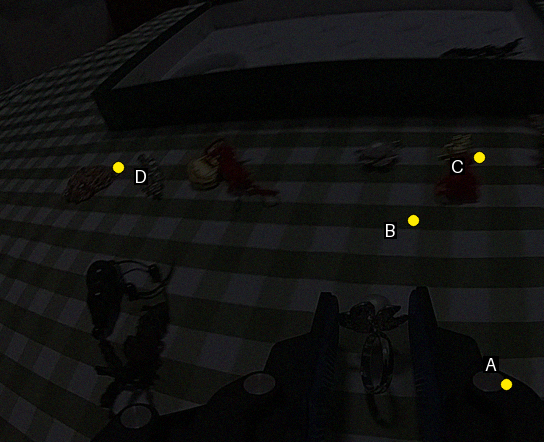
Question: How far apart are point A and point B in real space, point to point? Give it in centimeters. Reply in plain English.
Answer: Looks like 10.6 centimeters.

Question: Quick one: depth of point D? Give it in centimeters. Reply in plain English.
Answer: About 26.5 centimeters from the camera.

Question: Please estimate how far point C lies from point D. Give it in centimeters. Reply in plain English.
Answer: Roughly 22.2 centimeters in a straight line.

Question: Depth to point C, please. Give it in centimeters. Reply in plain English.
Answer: The depth is 18.2 centimeters.

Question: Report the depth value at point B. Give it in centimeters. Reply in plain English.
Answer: 16.5 centimeters or so.

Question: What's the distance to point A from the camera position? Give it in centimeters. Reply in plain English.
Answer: Its depth is about 6.6 centimeters.

